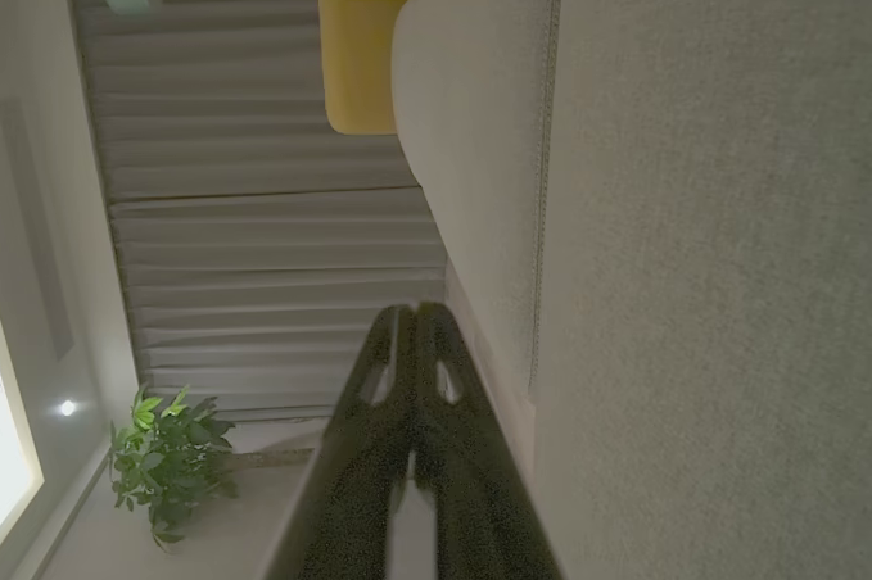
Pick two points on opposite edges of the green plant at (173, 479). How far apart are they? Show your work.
Actual span ~ 79.9 cm
Opposite edges: (168, 397), (177, 540)
Span in pixels = sqrt((177 - 168)**2 + (540 - 397)**2) = 143 px
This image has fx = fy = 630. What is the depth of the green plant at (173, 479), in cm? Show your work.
Depth = focal length * actual span / span in pixels = 630 * 79.9 / 143 = 352.0 cm
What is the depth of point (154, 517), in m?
3.29
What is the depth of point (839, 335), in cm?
15.1
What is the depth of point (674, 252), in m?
0.23
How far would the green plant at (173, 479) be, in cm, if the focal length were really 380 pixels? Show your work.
Depth = focal length * actual span / span in pixels = 380 * 79.9 / 143 = 212.3 cm
